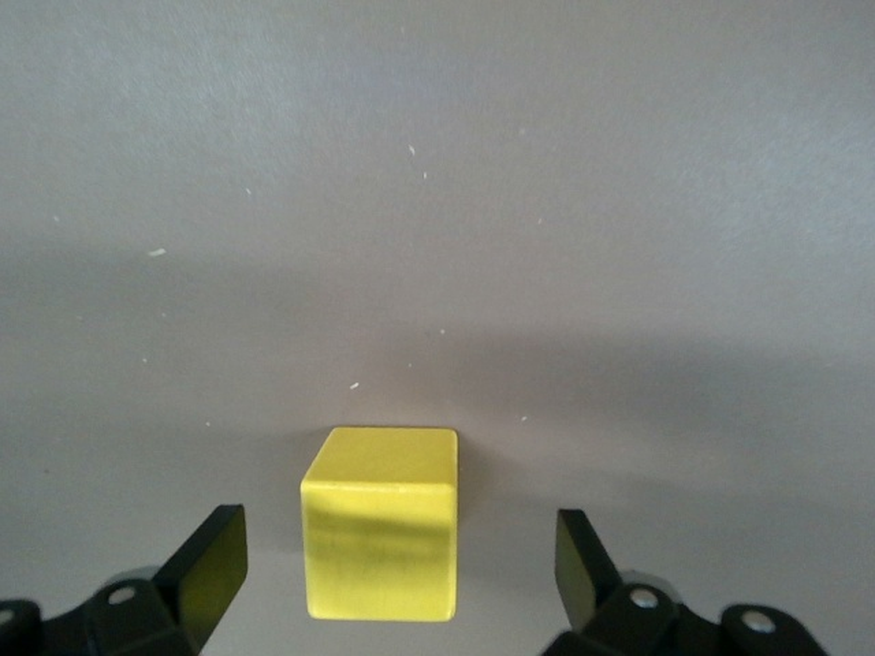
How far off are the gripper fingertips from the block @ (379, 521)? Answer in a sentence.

The block @ (379, 521) lies roughly 0.4 in from the fingertips.

